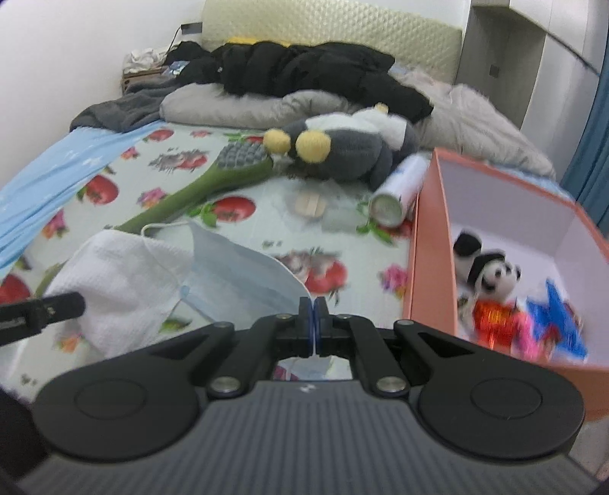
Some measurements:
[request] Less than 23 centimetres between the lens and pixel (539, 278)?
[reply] no
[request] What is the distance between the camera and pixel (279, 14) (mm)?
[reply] 1459 millimetres
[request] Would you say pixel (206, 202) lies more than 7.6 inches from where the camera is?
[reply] yes
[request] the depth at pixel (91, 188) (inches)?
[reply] 14.7 inches
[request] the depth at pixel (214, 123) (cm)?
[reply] 66.0 centimetres
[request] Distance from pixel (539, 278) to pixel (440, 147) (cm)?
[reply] 45.5 centimetres
